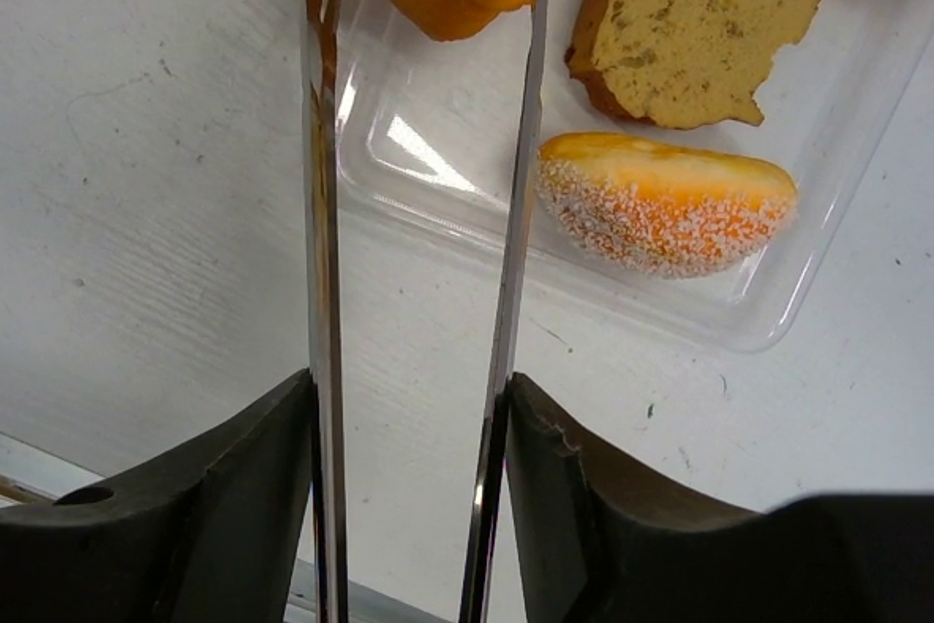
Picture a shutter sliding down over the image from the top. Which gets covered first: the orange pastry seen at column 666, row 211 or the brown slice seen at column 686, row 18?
The brown slice
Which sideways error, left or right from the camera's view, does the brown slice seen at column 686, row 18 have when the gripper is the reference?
Right
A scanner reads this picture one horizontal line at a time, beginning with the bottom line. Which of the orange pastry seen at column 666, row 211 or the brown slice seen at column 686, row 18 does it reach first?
The orange pastry
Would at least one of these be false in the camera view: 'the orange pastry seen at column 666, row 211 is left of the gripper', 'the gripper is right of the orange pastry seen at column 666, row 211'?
Yes
